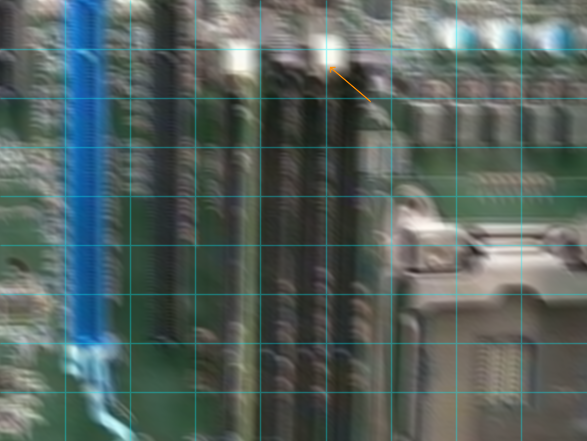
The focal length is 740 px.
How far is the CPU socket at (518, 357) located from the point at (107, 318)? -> 11.6cm
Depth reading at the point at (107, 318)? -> 19.9cm
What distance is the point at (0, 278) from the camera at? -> 19.4cm
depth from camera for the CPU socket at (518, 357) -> 22.0cm
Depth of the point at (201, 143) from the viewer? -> 19.8cm
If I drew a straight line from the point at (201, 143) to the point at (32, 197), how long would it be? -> 4.8cm
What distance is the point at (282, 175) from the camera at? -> 20.1cm
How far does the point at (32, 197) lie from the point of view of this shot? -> 19.3cm
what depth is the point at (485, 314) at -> 21.5cm
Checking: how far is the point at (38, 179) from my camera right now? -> 19.2cm
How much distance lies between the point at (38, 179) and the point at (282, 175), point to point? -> 6.6cm
